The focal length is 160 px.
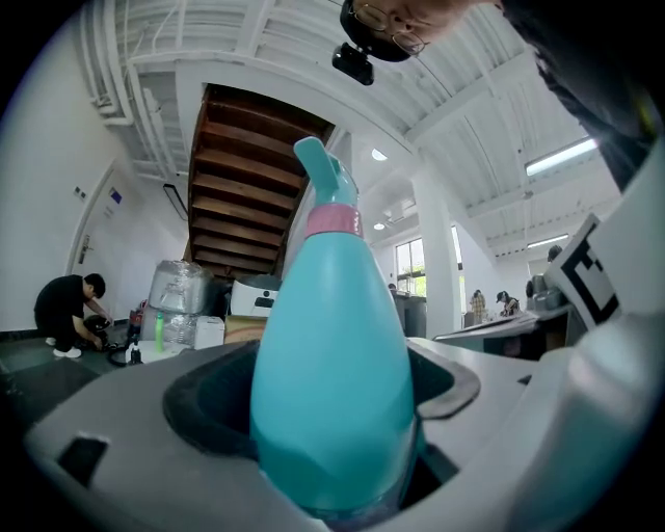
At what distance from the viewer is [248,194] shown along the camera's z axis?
58.94 inches

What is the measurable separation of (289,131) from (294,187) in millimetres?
575

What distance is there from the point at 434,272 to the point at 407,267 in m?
6.505

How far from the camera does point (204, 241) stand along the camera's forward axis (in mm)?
1735

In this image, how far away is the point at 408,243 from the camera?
7.234m

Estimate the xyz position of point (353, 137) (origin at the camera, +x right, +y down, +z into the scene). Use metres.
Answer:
(0.182, -1.177, 1.201)

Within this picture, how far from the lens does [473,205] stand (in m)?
2.115

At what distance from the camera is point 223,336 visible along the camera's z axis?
83.4cm

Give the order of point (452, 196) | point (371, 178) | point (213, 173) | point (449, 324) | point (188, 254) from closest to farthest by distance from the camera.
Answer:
point (449, 324) → point (213, 173) → point (188, 254) → point (452, 196) → point (371, 178)

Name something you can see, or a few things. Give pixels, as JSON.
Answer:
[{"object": "teal spray bottle", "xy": [326, 364]}]

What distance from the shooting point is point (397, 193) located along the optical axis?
510.8 cm

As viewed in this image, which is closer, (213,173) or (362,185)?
(213,173)

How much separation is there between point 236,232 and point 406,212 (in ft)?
20.363

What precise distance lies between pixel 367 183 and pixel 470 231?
11.485ft

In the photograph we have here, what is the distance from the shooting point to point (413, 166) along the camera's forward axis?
141.7cm

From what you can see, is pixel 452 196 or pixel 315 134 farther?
pixel 452 196

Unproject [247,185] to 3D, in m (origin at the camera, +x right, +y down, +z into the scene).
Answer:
(-0.946, -0.883, 1.490)

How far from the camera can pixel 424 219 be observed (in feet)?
4.538
